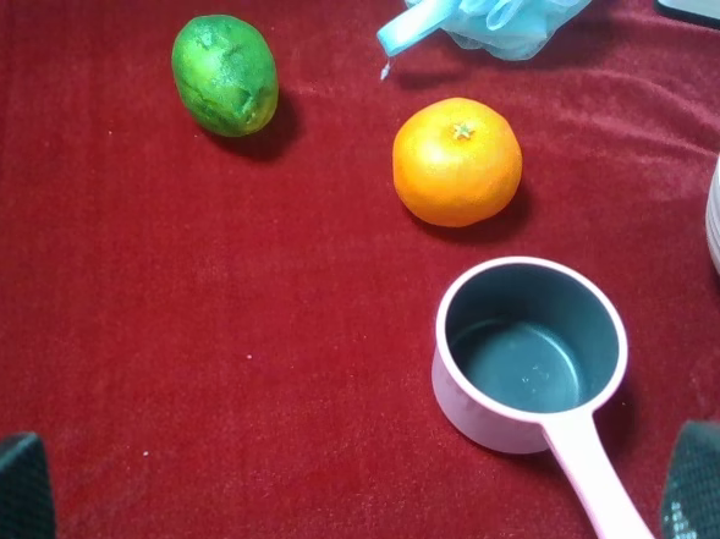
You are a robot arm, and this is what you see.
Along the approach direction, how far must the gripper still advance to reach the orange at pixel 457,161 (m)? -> ~0.300 m
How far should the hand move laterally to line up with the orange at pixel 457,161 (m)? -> right: 0.065 m
